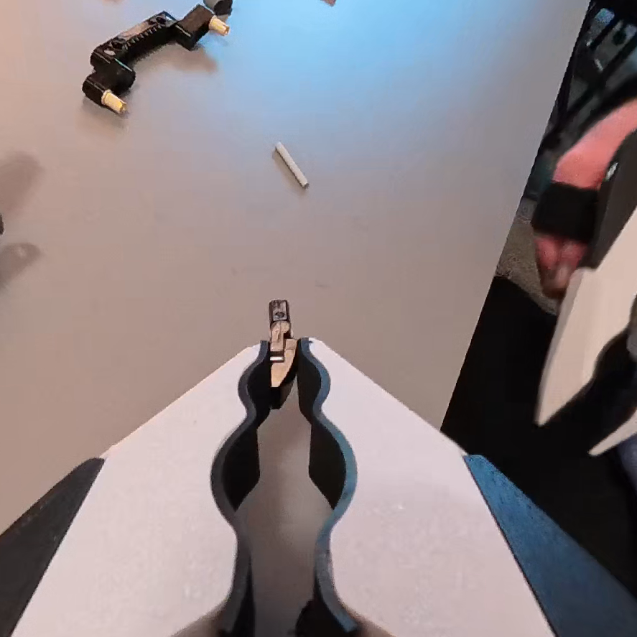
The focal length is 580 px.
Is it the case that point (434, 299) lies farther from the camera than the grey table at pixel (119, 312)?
yes

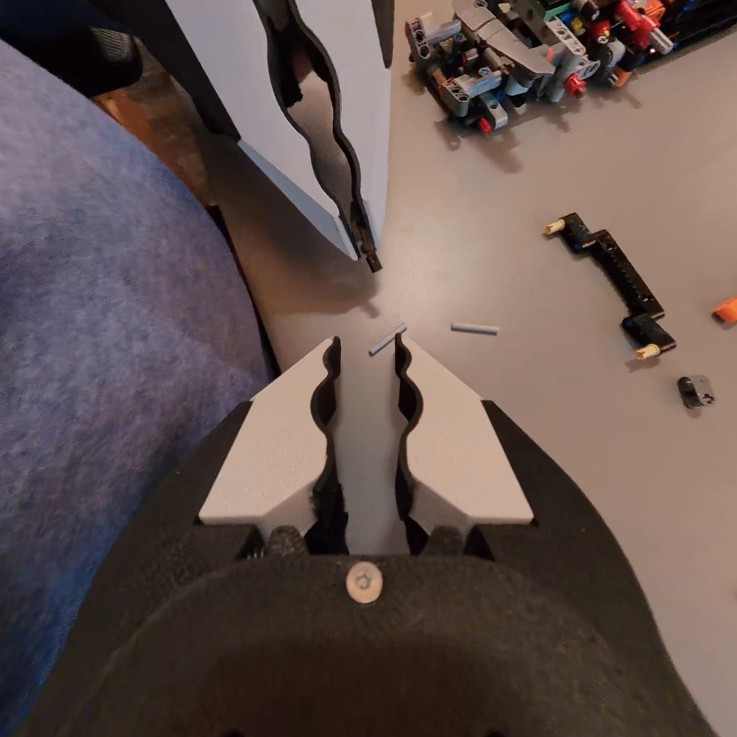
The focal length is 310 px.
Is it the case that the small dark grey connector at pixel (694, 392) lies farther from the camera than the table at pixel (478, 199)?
no

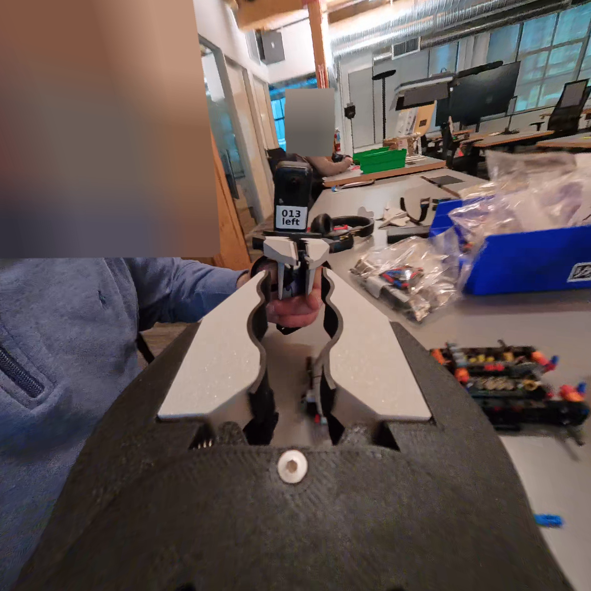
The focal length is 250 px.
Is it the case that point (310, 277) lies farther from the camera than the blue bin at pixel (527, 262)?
no

